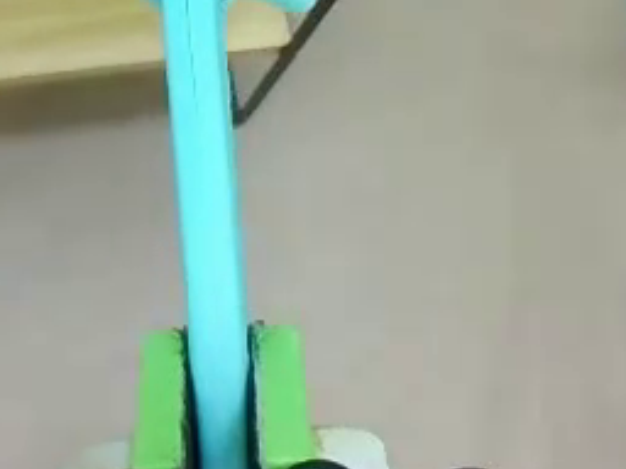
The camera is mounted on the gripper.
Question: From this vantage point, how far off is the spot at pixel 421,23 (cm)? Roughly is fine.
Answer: 73 centimeters

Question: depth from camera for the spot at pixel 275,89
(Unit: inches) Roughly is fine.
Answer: 27 inches

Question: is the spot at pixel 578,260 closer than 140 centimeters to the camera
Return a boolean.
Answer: true

